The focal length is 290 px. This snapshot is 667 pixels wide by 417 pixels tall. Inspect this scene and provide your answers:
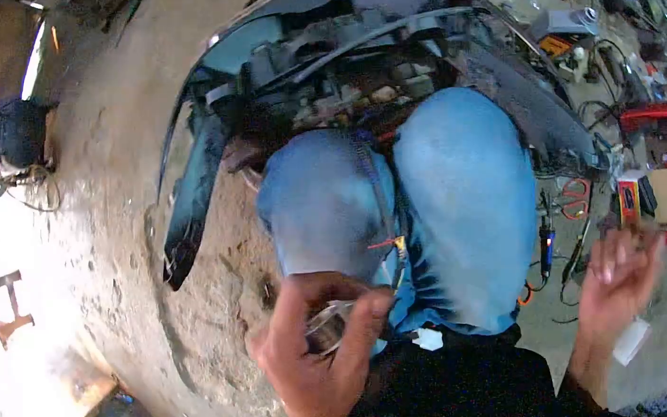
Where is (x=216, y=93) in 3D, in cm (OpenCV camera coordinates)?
(-8.4, -7.9, 18.1)

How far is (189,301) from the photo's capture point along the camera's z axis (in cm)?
81.0

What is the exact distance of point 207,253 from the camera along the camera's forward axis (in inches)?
29.68

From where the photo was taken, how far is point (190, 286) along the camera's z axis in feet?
2.606

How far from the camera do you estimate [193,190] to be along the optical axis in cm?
21.5

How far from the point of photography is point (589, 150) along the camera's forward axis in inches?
20.15

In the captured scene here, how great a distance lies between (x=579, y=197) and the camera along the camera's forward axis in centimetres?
54.1

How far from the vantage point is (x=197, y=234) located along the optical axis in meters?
0.215

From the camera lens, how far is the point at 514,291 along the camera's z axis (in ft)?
0.808

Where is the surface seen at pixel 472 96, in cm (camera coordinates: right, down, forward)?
(9.6, -8.1, 17.9)

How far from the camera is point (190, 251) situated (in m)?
0.215
